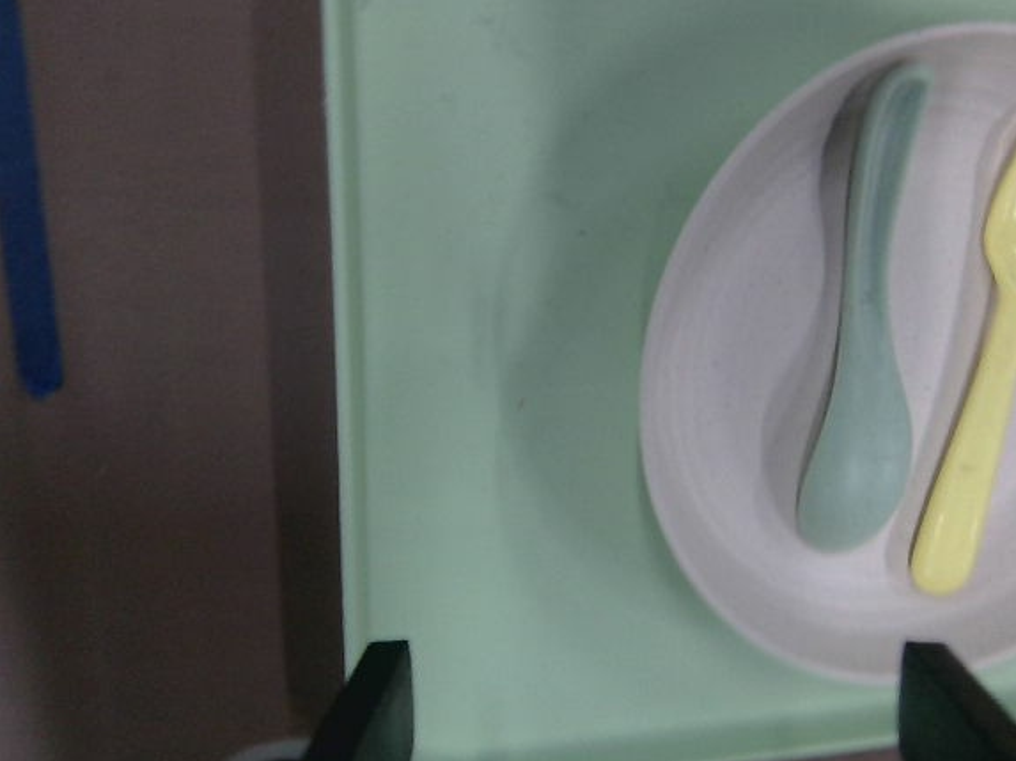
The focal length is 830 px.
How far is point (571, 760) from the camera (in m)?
0.257
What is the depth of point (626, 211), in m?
0.225
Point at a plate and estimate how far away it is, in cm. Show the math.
Location: (740, 336)
Edge pixels: (887, 41), (887, 680)
Size in pixels = 680 - 41 = 639 px
Actual size ≈ 19.7 cm
Distance = focal length × actual size / size in pixels = 830 × 19.7 / 639 = 25.6 cm
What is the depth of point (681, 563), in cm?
23.4
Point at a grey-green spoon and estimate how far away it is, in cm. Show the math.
Location: (855, 476)
Edge pixels: (843, 548), (920, 66)
Size in pixels = √((920 - 843)² + (548 - 66)²) = 488 px
Actual size ≈ 14.6 cm
Distance = focal length × actual size / size in pixels = 830 × 14.6 / 488 = 24.8 cm
